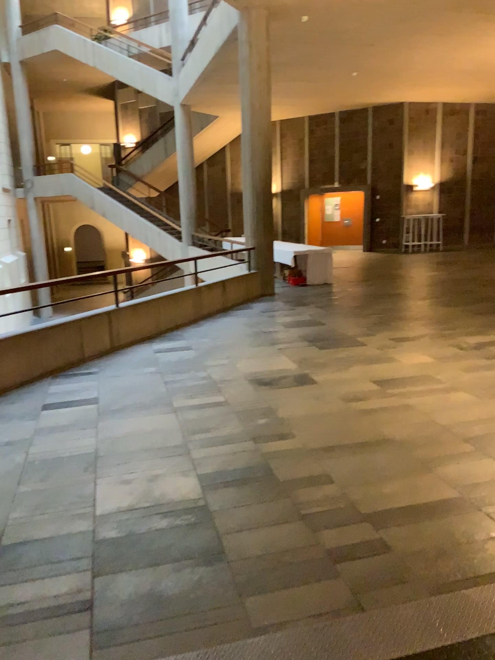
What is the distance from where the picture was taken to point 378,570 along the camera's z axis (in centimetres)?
241

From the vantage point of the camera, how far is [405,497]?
2979 mm

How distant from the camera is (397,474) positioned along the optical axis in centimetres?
323

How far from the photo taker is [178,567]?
2.47 metres

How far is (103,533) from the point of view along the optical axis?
8.97 feet

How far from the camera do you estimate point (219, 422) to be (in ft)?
13.5

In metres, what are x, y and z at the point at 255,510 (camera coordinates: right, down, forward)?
(0.05, 1.00, 2.91)

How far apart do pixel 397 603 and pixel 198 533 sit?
3.27 feet

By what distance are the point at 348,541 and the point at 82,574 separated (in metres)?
1.23

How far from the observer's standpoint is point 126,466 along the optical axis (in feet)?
11.3

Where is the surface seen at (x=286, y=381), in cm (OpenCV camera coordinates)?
(36, 53, 498)

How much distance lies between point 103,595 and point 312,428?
2.00 meters

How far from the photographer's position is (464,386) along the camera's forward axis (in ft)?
15.4

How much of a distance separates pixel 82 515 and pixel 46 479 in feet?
1.73

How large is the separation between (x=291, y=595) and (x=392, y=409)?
2.23 metres

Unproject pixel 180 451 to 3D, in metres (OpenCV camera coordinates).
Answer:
(-0.44, 0.85, 3.64)

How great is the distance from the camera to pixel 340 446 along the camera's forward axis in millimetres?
3633
